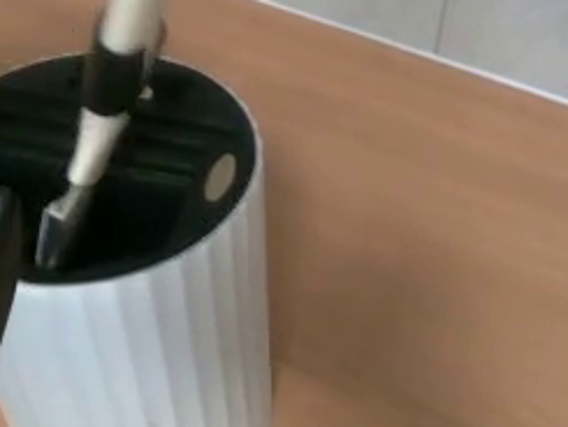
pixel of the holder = x=130, y=356
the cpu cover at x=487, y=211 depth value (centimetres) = Not in view
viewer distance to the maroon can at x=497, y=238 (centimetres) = Not in view
